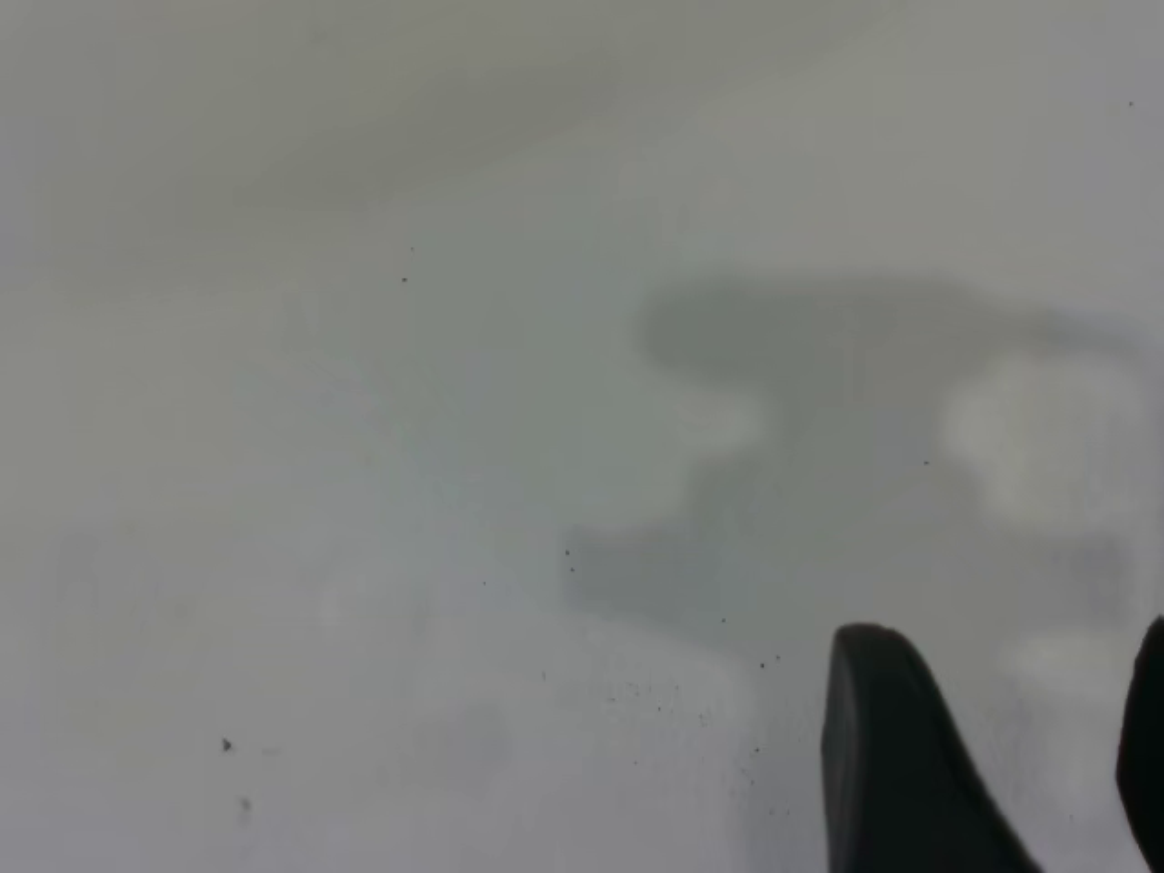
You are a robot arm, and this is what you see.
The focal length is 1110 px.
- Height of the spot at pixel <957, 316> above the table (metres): 0.000
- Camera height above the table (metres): 0.335
